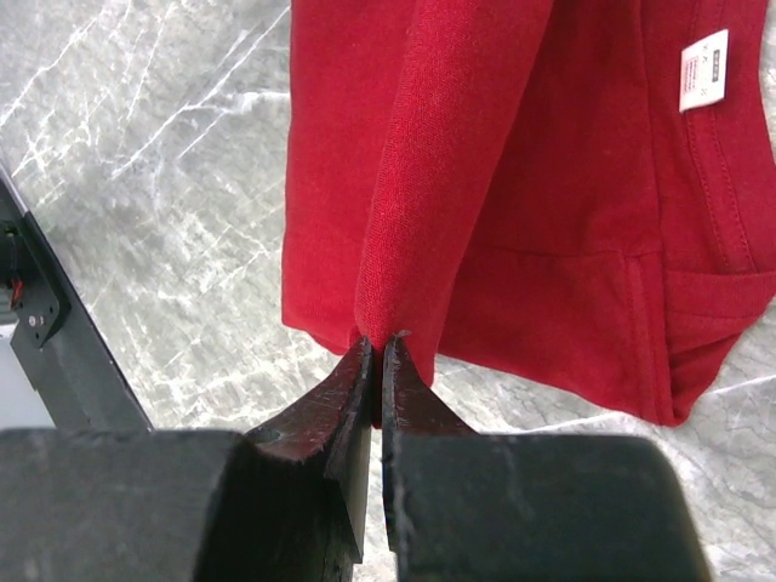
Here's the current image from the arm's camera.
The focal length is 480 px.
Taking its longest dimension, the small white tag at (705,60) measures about 2.7 cm.
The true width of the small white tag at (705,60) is 1.8 cm.
